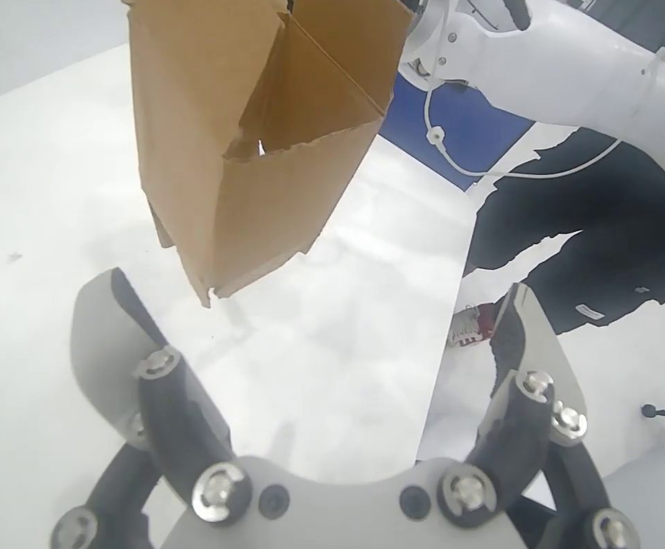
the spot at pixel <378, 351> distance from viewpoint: 36 centimeters
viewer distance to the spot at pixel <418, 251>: 46 centimeters
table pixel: <0, 182>
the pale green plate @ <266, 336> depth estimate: not in view
